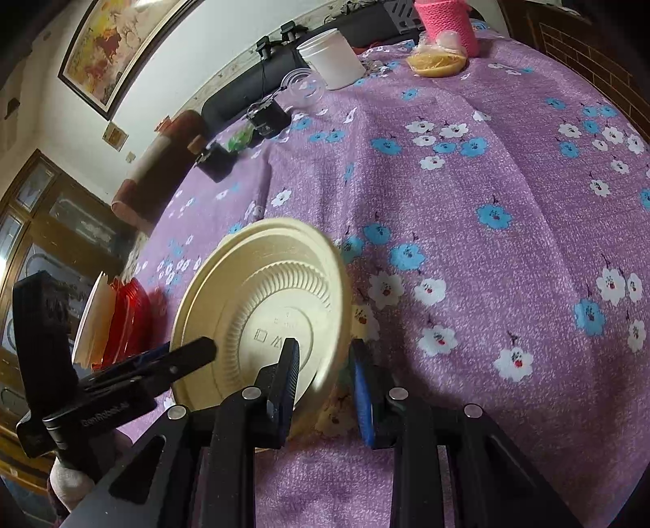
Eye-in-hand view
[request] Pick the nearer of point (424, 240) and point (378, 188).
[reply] point (424, 240)
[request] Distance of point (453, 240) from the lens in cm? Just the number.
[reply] 13.7
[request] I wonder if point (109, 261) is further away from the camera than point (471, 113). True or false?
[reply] true
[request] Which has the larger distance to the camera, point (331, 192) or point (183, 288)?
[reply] point (183, 288)
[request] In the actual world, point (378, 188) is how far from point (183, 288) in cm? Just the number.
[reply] 26.1
